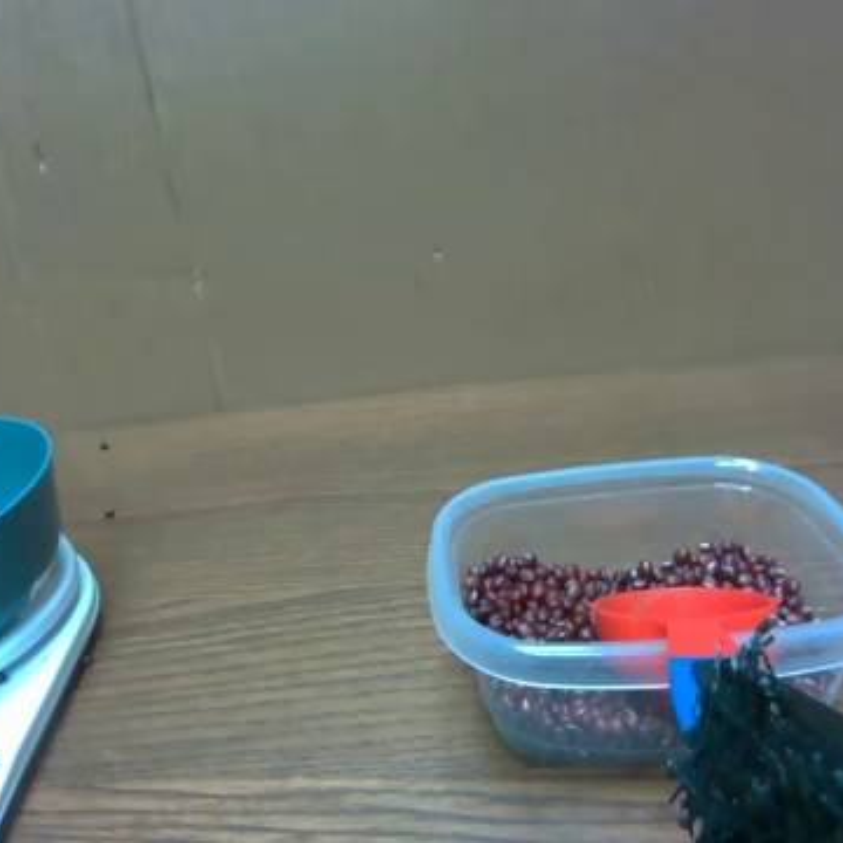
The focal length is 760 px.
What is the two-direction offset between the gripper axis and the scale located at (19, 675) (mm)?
Aligning the claw with the scale located at (19, 675) in the gripper's frame takes 146 mm to the left and 183 mm down.
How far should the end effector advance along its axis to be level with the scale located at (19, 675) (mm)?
Something like 196 mm.
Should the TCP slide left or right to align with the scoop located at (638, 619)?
Right, that's it.
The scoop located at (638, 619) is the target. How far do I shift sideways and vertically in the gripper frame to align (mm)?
The in-plane displacement from the gripper axis to the scoop located at (638, 619) amounts to 110 mm to the right and 111 mm down.
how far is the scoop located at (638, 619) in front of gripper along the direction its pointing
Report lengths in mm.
150 mm or so.
